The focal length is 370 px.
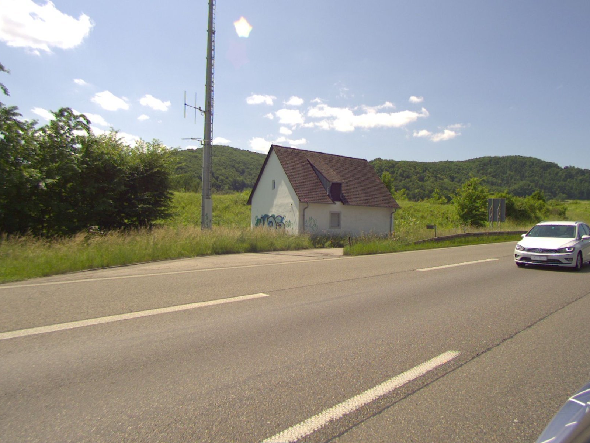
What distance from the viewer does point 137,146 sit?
2195cm

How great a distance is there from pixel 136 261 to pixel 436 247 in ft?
53.1

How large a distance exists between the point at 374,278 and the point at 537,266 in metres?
6.58

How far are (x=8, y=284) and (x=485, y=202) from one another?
40.4 m

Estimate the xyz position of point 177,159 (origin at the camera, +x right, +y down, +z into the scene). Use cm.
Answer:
(-743, -377, 2297)

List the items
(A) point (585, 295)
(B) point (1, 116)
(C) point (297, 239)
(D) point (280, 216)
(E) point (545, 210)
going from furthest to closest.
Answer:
1. (E) point (545, 210)
2. (D) point (280, 216)
3. (C) point (297, 239)
4. (B) point (1, 116)
5. (A) point (585, 295)

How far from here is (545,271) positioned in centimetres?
1113

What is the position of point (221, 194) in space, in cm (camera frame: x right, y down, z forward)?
(-767, -268, 3778)

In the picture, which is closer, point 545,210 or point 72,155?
point 72,155

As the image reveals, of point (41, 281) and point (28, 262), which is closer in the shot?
point (41, 281)

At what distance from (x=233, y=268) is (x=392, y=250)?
9947 millimetres

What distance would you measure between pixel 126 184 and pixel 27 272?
12503 millimetres

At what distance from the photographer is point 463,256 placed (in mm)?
15922

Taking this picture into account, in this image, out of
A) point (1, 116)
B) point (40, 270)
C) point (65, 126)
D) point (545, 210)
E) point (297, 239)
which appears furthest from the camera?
point (545, 210)

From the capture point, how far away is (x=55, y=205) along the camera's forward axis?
54.3ft

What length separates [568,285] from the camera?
8.60 metres

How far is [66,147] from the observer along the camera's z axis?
1833cm

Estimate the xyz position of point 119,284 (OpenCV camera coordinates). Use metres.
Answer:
(-4.23, 1.45, 8.74)

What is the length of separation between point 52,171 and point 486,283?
17.7 m

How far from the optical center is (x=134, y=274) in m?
10.6

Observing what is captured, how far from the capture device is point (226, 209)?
34917 mm

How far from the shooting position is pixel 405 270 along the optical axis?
36.5ft

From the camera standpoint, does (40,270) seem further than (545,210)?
No
